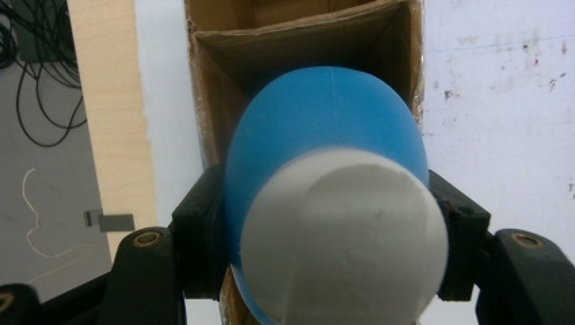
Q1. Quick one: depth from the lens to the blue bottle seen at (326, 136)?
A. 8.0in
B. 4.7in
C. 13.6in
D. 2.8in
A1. D.

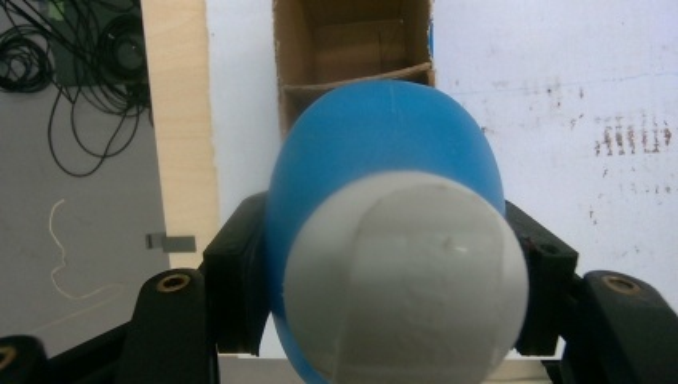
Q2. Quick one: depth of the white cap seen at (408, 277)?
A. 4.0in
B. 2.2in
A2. B.

